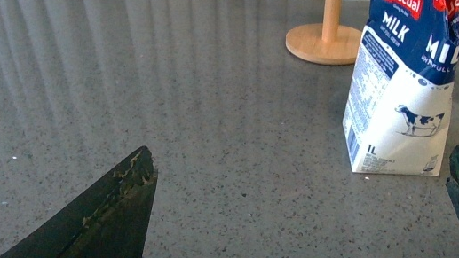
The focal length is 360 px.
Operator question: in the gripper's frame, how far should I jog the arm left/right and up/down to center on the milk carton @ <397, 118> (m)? right: 0.088, down: 0.084
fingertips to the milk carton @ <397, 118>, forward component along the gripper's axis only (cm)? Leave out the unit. 12.9
